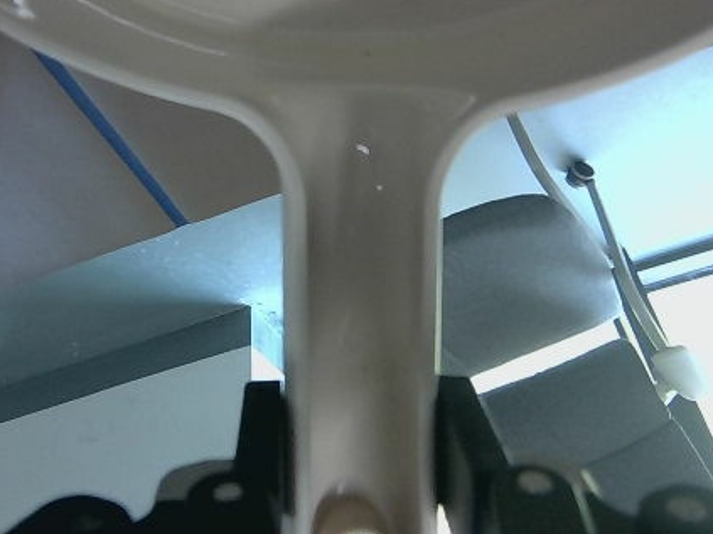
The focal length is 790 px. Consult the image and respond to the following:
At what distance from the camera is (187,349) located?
2.091 m

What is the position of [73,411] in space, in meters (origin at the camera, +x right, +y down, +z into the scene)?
(-0.749, 0.384, 2.062)

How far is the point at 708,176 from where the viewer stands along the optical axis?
192.8cm

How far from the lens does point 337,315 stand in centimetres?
15.0

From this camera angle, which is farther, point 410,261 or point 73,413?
point 73,413

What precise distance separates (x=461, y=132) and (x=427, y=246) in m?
0.024

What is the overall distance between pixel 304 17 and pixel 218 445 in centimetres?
179.5

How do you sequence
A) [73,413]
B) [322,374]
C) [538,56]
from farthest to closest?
[73,413]
[538,56]
[322,374]

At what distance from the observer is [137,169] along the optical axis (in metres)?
0.531

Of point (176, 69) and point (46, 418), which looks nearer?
point (176, 69)

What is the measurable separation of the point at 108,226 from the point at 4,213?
0.239ft

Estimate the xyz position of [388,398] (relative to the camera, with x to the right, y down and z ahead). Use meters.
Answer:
(0.006, 0.025, 0.151)

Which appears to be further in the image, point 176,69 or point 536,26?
point 536,26

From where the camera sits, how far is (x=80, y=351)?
2101 mm

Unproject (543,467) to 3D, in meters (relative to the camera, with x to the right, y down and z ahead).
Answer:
(0.027, 0.029, 0.119)

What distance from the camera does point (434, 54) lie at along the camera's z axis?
0.643 ft

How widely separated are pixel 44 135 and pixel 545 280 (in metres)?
0.974

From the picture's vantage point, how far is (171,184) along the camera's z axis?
54.5 centimetres

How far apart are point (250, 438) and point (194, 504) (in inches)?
0.91

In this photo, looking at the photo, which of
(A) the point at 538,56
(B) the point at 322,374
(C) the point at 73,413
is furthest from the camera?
(C) the point at 73,413

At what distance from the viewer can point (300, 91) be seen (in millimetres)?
156

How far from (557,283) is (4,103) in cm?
102.5

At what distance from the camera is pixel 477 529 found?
0.404 ft
